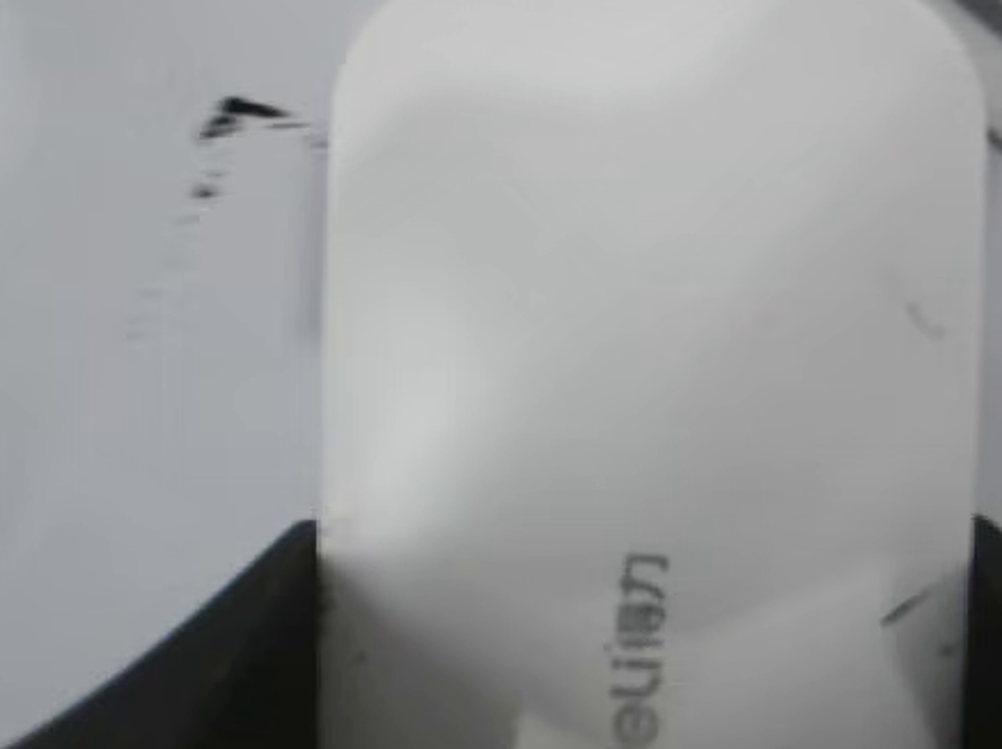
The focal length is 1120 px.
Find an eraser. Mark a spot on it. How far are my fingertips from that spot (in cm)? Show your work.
Where the fingertips would meet: pixel (634, 588), depth ~ 12.1 cm
Eraser: pixel (640, 259), depth ~ 10.1 cm
Ahead = object depth - fingertip depth = 10.1 - 12.1 = -2.0 cm
Right of the fingertips ~ 0.1 cm
Down from the fingertips ~ -3.4 cm
Total distance = sqrt(ahead**2 + right**2 + down**2) = sqrt((-2.0)**2 + 0.1**2 + (-3.4)**2) = 3.9 cm
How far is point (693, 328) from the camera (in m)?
0.101
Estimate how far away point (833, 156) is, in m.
0.101
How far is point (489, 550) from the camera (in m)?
0.102
